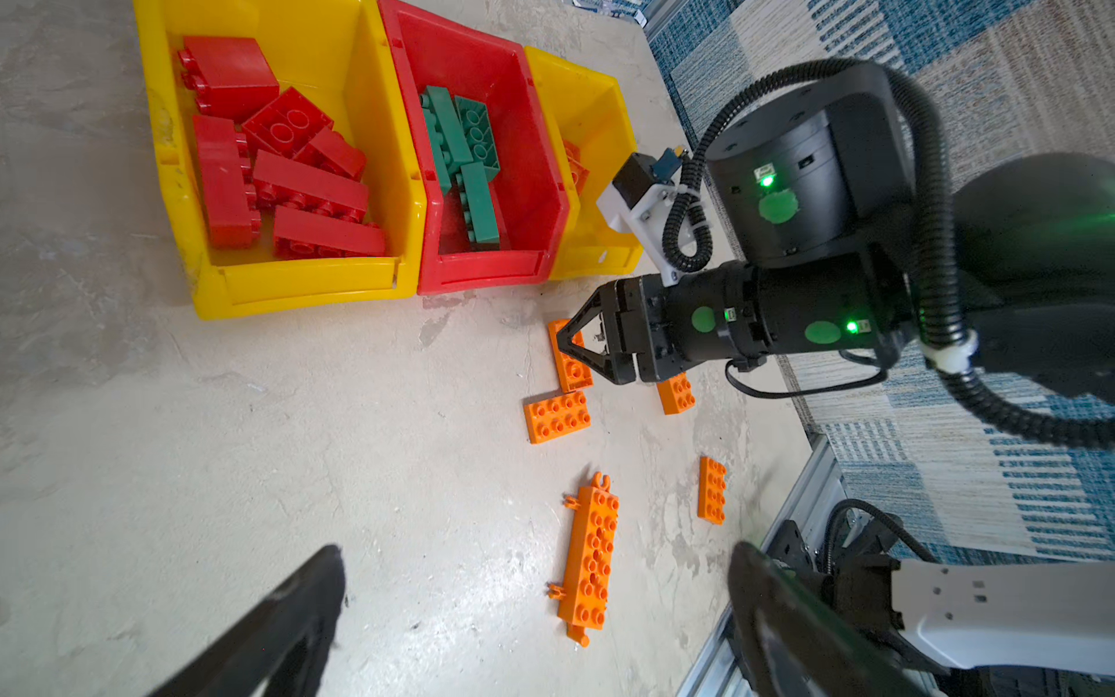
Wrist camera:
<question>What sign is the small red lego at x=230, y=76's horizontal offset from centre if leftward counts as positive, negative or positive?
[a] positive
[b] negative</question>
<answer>[a] positive</answer>
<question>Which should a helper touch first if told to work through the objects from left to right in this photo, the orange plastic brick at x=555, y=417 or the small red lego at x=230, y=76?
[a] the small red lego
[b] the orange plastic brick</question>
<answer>[a] the small red lego</answer>
